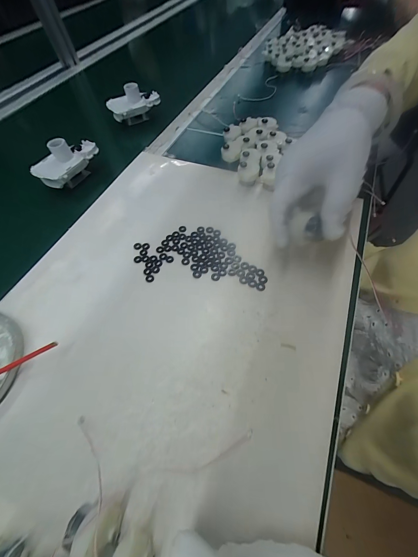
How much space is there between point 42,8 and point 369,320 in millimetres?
942

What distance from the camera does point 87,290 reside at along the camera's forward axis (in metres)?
0.268

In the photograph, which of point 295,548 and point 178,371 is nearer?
point 295,548

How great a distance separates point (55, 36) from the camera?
0.566 m

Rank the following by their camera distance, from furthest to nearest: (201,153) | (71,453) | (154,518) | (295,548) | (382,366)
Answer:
1. (201,153)
2. (382,366)
3. (71,453)
4. (154,518)
5. (295,548)

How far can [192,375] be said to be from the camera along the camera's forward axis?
0.217 meters

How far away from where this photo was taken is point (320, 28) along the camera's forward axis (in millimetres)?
609

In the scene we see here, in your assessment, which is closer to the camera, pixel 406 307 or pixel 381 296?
pixel 406 307

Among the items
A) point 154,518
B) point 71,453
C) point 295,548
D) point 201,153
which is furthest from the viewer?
point 201,153

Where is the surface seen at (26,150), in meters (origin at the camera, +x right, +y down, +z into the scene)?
(-0.717, -0.504, 0.856)

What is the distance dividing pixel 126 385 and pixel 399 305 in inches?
11.29

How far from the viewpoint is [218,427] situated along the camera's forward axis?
0.194 metres

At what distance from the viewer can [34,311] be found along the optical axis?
0.835ft

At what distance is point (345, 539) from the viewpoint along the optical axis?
12.09 inches

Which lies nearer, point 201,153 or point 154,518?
point 154,518

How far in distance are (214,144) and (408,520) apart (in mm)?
678

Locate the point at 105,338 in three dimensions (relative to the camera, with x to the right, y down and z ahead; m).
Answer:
(-0.114, 0.066, 0.239)

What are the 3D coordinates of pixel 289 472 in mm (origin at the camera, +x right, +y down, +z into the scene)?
(67, 161, 180)

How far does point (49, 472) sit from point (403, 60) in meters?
0.503

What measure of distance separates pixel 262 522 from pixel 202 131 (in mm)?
547

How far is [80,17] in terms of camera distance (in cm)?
88.2

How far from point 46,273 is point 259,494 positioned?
0.321 m

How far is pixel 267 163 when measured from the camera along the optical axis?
32.8cm
